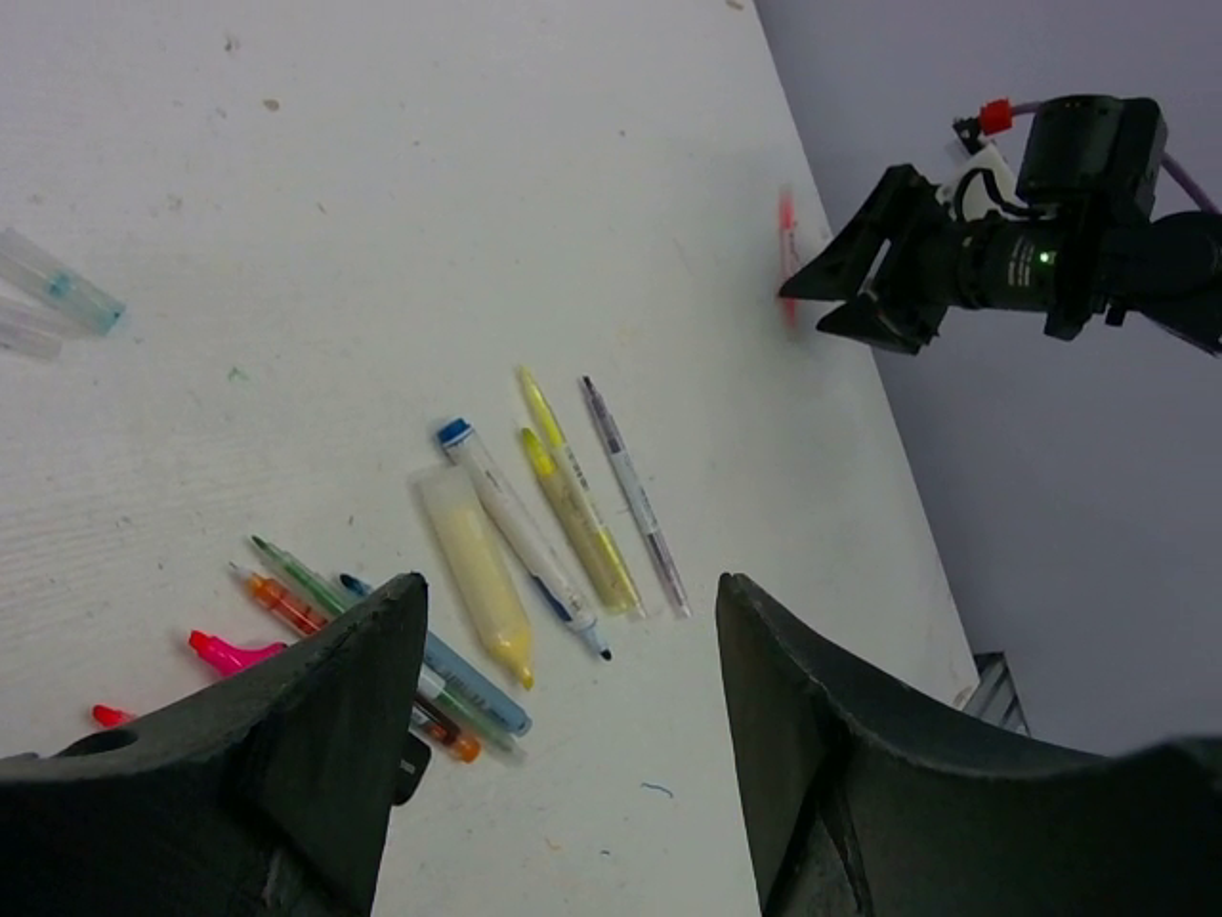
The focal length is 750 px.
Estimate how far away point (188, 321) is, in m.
0.269
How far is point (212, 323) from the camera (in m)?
0.275
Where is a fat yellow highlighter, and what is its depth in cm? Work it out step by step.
Location: (478, 583)
Endpoints: (435, 468), (530, 689)
Size in the image = √((530 - 435)² + (689 - 468)²) = 241 px
True size ≈ 10.6 cm
Depth = focal length · true size / size in the image = 750 · 10.6 / 241 = 33.0 cm
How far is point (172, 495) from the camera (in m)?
0.252
